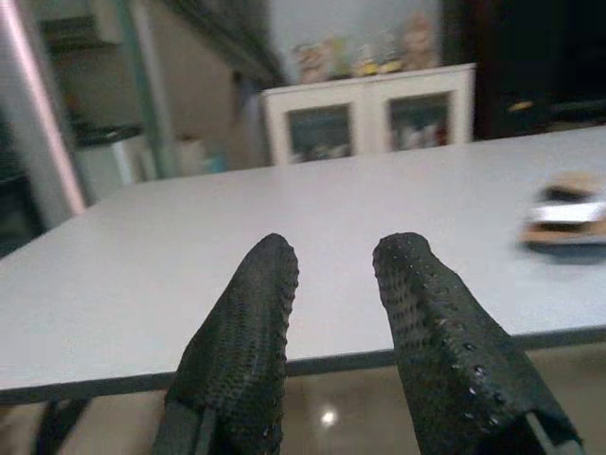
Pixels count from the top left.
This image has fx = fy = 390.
[request] Guess how far the surface at <408, 317> is from the lens.
A) 8cm
B) 17cm
C) 4cm
[reply] A
[request] Guess how far the surface at <66, 385> is from the lens.
A) 19cm
B) 29cm
C) 43cm
D) 13cm
[reply] B
[request] Guess how far the surface at <514, 144> is from the lens.
A) 57cm
B) 80cm
[reply] B
[request] Guess how far the surface at <578, 327> is from the lens.
A) 52cm
B) 26cm
C) 13cm
[reply] B
[request] Guess how far the surface at <218, 183> is from the lens.
A) 211cm
B) 130cm
C) 80cm
[reply] C
[request] Guess how far the surface at <352, 140> is from the lens.
A) 380cm
B) 133cm
C) 79cm
D) 225cm
[reply] B
